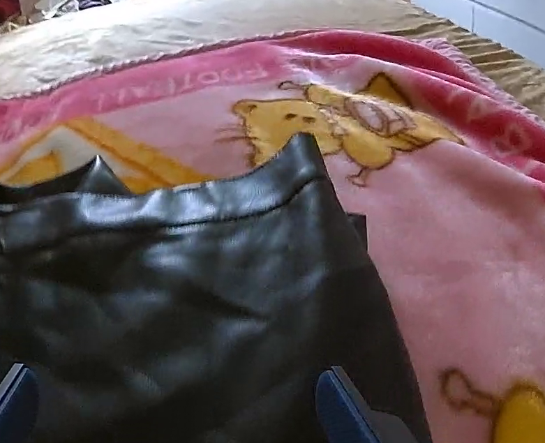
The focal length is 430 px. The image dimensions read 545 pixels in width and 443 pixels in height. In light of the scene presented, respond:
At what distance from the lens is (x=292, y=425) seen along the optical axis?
5.53 inches

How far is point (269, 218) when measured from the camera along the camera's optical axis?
21.5 centimetres

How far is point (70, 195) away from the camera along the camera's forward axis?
25.1cm

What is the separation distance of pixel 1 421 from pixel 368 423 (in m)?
0.086

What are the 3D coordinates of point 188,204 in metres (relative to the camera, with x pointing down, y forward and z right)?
(-0.009, 0.235, -0.047)

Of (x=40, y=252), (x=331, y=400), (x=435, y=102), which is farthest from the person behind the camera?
(x=435, y=102)

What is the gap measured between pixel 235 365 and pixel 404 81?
391 mm

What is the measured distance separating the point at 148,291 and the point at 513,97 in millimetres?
510

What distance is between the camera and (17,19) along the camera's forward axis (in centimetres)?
187.9

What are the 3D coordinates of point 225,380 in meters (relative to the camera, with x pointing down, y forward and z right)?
(0.060, 0.155, -0.016)

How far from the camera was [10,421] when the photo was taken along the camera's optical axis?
0.081 meters

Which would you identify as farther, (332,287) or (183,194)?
(183,194)

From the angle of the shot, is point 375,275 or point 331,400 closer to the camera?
point 331,400

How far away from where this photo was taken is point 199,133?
1.337 feet

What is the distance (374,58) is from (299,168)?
14.93 inches

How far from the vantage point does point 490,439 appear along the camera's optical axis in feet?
0.533

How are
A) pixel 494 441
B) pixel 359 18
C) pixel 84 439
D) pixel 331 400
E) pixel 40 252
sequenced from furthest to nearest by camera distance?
1. pixel 359 18
2. pixel 40 252
3. pixel 494 441
4. pixel 84 439
5. pixel 331 400

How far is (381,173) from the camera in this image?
330 millimetres

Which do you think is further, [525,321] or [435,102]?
[435,102]

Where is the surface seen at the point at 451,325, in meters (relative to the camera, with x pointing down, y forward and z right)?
(0.053, 0.215, 0.099)

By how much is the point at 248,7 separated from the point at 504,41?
3.406 feet

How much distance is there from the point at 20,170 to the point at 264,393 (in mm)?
384

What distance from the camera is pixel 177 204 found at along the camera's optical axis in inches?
9.27
